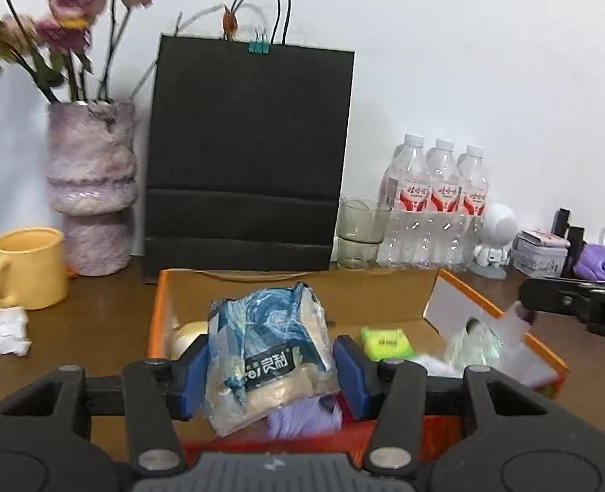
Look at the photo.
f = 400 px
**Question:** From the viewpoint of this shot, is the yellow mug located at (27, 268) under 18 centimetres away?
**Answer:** No.

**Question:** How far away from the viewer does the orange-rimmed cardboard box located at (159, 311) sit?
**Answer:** 30.0 centimetres.

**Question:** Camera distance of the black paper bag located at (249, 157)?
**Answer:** 49.0 centimetres.

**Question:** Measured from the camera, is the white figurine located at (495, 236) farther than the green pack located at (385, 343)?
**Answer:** Yes.

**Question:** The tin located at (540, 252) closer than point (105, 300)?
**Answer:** No.

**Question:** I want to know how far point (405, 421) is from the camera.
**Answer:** 7.3 centimetres.

